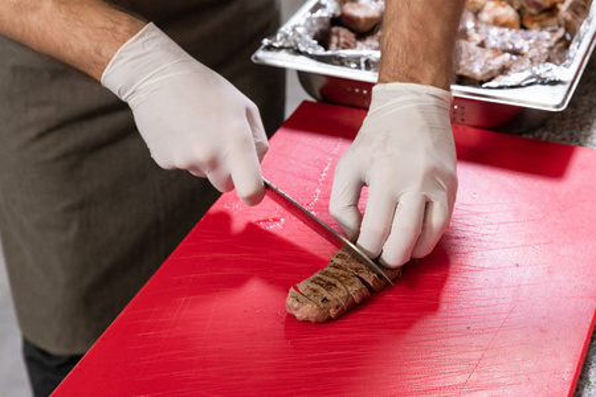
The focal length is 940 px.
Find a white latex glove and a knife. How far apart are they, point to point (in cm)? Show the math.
White latex glove: pixel (399, 174), depth ≈ 84.1 cm
Knife: pixel (321, 228), depth ≈ 86.5 cm
Gap across the image ≈ 8.5 cm
Depth gap = 86.5 − 84.1 = 2.4 cm
Straight-line distance = √(gap across the image² + depth gap²) = √(8.5² + 2.4²) = 8.8 cm
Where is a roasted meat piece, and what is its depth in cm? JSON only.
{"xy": [335, 289], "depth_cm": 82.5}
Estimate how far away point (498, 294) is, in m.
0.837
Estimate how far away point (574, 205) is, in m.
0.920
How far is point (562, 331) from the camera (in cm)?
80.1
